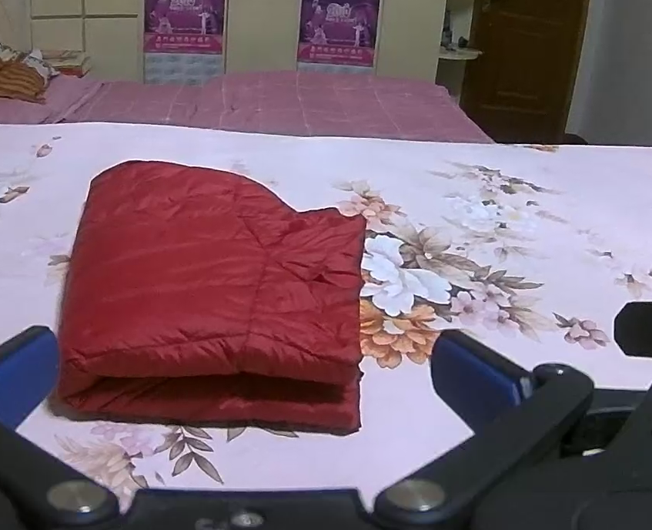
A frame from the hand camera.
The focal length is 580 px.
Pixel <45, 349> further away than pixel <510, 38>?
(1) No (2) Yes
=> (1) No
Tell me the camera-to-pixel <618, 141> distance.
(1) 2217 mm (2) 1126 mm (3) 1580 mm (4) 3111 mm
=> (4) 3111 mm
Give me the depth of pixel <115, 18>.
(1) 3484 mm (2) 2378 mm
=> (2) 2378 mm
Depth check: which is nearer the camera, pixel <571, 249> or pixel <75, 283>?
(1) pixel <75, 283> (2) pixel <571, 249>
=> (1) pixel <75, 283>
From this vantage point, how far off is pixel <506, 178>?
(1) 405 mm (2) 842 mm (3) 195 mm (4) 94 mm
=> (2) 842 mm
